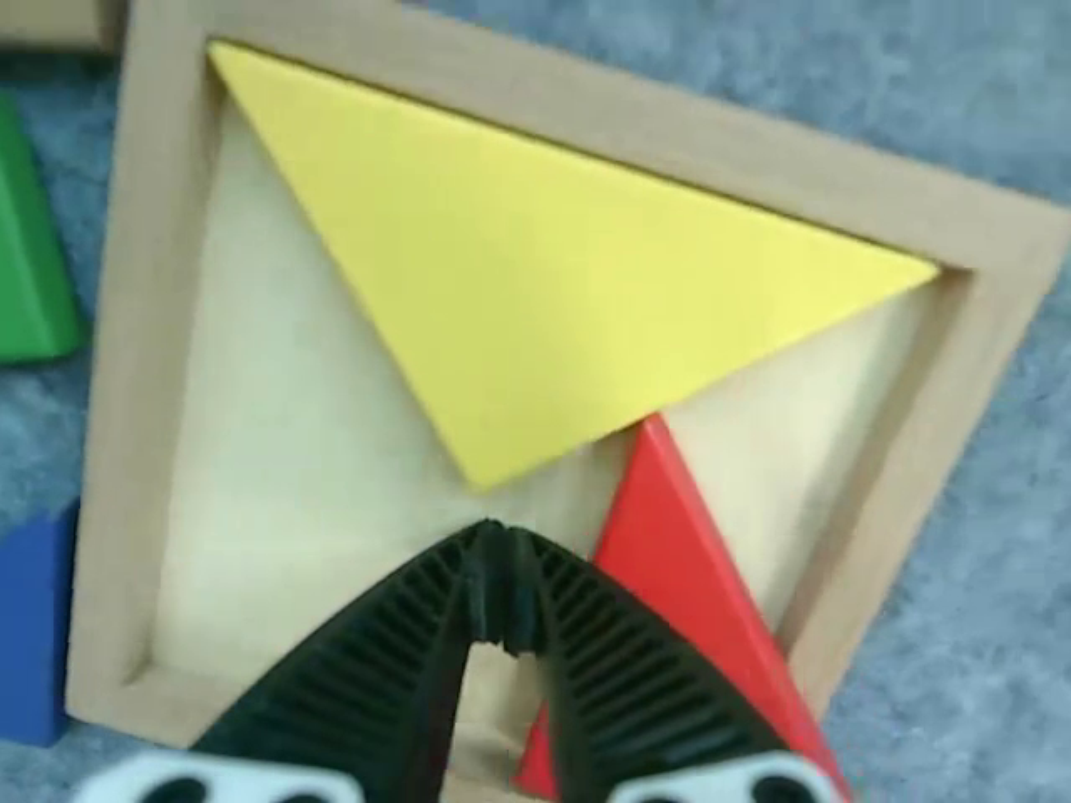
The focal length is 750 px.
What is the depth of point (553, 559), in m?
0.111
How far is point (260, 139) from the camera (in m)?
0.102
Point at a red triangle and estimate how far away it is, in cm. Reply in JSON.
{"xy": [681, 572], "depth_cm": 11.1}
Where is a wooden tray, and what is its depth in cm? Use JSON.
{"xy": [270, 469], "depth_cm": 11.9}
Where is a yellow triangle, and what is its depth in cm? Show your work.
Pixel: (553, 291)
Edge pixels: (472, 481), (575, 153)
Size in the image = √((575 − 472)² + (481 − 153)²) = 344 px
Real size ≈ 4.6 cm
Distance = focal length × real size / size in the image = 750 × 4.6 / 344 = 10.0 cm
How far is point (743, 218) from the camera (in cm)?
9.4
